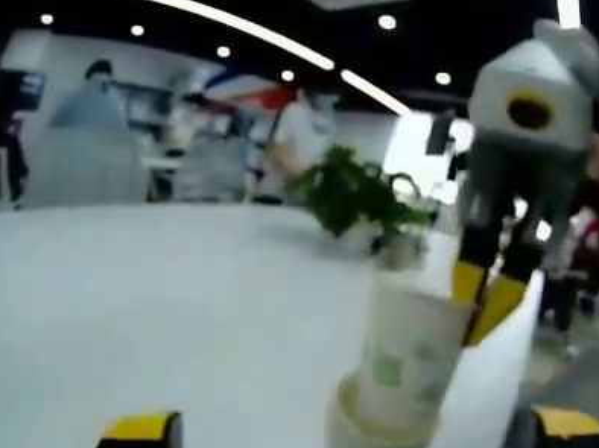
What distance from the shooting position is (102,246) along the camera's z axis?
0.614 m

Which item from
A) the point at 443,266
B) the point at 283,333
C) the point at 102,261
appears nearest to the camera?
the point at 283,333

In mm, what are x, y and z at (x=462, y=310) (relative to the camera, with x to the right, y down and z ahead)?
(85, 43, 148)

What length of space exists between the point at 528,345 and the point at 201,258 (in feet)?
2.384

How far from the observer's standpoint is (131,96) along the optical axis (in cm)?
420.6

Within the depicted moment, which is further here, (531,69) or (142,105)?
(142,105)

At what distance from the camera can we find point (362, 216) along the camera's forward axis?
34.30 inches

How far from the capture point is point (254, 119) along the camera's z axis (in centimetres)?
565.0

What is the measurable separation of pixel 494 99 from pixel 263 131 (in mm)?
5756

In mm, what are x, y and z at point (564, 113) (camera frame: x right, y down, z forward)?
(129, -64, 117)

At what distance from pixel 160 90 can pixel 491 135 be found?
537.8cm

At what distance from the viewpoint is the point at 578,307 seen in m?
2.090

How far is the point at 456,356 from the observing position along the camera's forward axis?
0.505 feet

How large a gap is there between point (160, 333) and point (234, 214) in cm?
81.2

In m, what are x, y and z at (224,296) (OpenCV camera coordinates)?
(-0.126, 0.116, 0.516)

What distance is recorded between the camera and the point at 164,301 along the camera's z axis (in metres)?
0.457

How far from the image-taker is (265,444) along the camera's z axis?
9.35 inches

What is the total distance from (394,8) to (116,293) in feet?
12.505

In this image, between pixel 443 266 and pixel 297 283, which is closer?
pixel 297 283

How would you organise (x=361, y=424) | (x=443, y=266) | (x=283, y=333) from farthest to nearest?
(x=443, y=266)
(x=283, y=333)
(x=361, y=424)

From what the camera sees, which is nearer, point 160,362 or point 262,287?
point 160,362

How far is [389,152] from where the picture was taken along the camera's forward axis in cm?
568.8

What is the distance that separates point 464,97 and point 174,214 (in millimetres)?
5158
